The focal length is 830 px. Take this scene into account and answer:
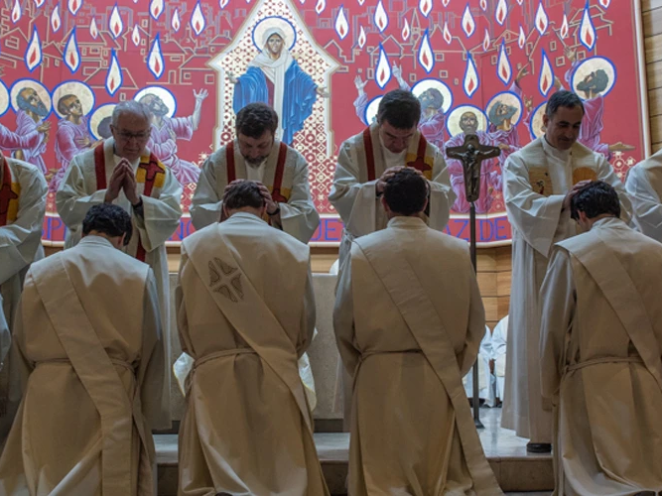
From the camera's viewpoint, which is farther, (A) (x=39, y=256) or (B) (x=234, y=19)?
(B) (x=234, y=19)

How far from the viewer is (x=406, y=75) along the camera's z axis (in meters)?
10.5

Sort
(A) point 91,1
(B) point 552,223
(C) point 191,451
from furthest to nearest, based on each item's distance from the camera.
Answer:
(A) point 91,1 > (B) point 552,223 > (C) point 191,451

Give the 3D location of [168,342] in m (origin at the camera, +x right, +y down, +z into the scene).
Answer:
(-1.01, 0.59, 5.19)

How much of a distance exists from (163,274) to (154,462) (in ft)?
5.25

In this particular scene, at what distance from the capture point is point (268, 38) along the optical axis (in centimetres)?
1061

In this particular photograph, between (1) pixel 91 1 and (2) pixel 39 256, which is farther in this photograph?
(1) pixel 91 1

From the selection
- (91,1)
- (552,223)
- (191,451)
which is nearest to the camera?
(191,451)

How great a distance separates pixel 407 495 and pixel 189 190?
280 inches

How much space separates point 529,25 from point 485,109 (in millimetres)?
1134

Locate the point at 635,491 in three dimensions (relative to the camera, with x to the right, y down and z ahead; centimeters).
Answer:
(132, 106, 358)

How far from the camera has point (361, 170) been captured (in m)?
5.35

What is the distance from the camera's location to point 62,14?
10.4 metres

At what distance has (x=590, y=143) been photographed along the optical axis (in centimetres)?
919

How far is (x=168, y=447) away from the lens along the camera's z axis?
499cm

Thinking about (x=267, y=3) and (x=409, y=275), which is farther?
(x=267, y=3)

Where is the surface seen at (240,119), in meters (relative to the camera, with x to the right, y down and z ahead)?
(-0.54, -0.77, 4.98)

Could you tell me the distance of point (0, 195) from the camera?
529 cm

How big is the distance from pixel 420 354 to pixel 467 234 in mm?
6404

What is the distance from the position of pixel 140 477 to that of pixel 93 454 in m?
0.27

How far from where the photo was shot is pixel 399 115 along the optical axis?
490 cm

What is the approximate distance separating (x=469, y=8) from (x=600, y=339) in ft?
25.0

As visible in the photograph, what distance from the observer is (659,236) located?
546 cm
